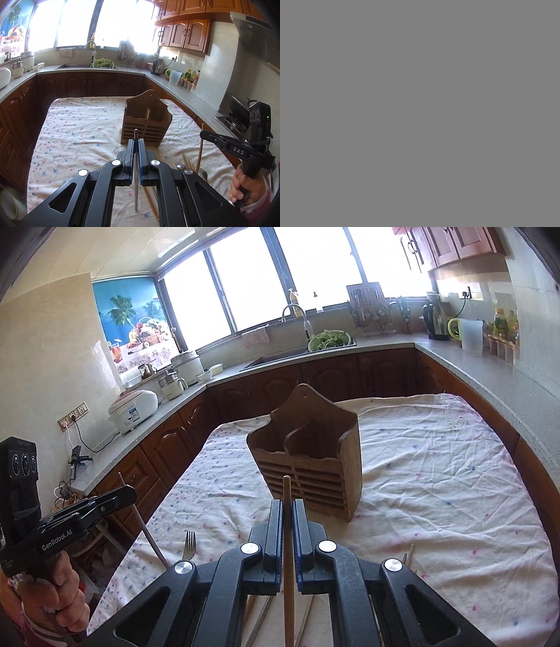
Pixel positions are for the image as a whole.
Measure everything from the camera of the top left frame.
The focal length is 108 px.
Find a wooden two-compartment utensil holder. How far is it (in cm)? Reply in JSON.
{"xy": [145, 120], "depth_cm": 31.1}
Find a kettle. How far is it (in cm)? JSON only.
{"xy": [157, 67], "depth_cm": 136.6}
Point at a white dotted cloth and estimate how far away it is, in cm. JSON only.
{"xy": [78, 126], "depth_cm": 38.6}
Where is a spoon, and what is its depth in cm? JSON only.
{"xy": [181, 166], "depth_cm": 31.0}
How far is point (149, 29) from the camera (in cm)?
154.3
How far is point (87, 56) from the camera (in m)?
1.384
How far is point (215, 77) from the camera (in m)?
0.724
